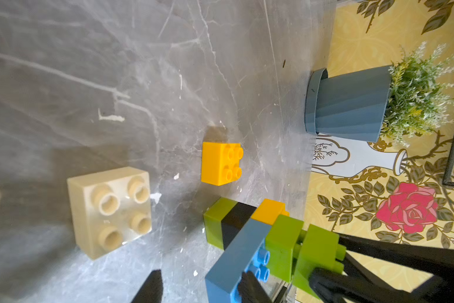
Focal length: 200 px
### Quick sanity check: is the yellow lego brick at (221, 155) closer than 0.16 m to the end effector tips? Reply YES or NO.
YES

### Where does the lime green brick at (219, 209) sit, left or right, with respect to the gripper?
right

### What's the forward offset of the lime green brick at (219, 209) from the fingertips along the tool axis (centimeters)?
8.6

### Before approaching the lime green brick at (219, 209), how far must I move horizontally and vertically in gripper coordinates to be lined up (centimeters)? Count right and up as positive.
(2.0, -2.4)

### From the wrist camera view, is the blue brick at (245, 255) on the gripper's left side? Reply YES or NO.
NO

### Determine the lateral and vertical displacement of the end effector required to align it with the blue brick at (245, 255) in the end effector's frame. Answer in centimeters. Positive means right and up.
(3.2, -2.0)

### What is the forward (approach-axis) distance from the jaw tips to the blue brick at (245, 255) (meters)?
0.033

